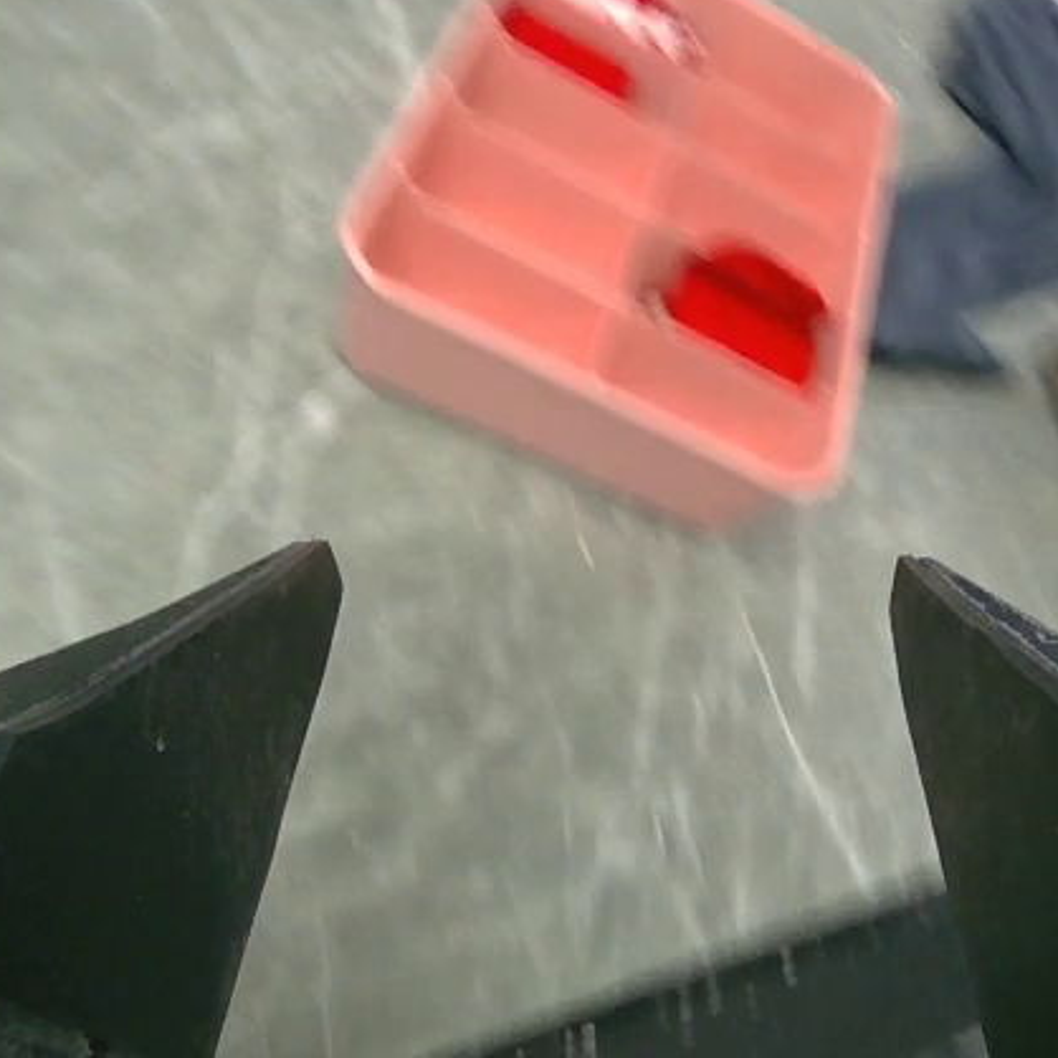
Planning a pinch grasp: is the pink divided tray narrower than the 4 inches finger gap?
Nope
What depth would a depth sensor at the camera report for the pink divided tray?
Its depth is about 19.9 inches.
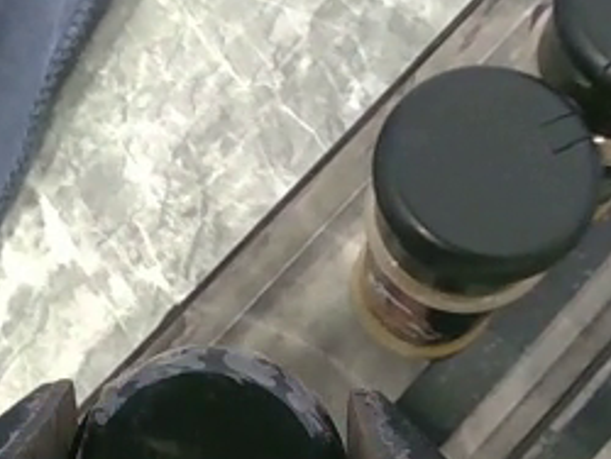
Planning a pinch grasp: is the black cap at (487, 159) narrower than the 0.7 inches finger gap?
Nope
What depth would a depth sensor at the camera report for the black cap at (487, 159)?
Its depth is about 6.7 inches.
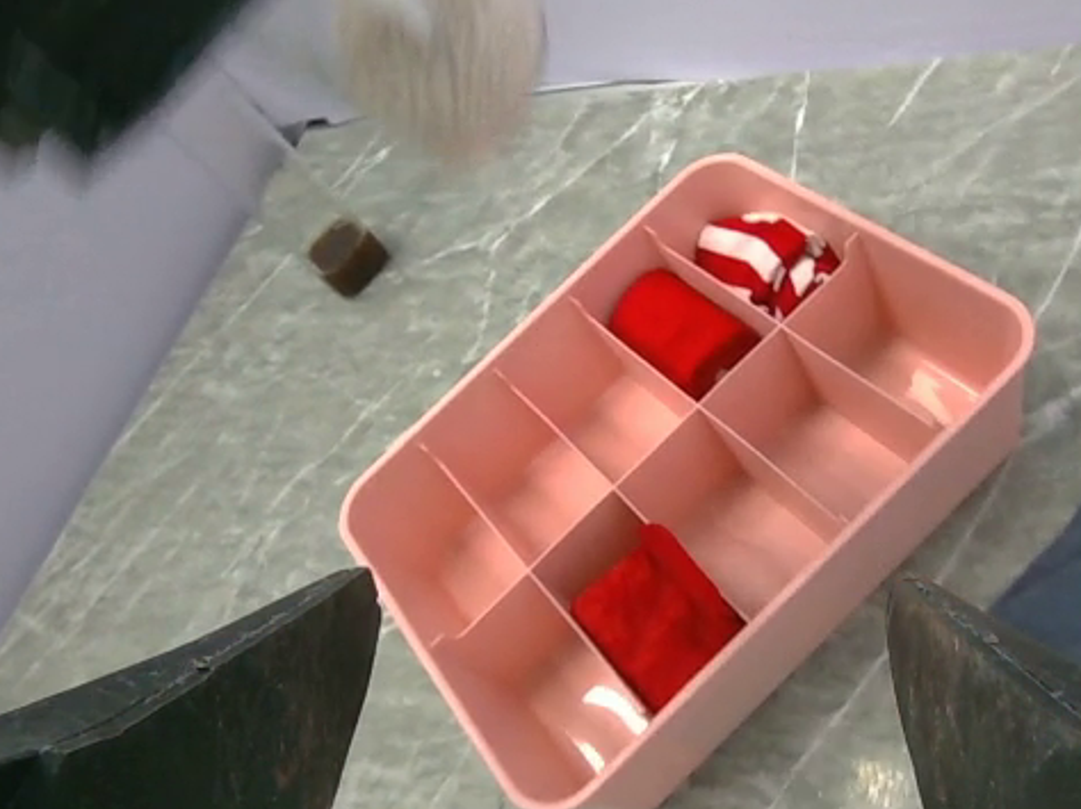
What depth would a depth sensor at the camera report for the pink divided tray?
Its depth is about 17.3 inches.
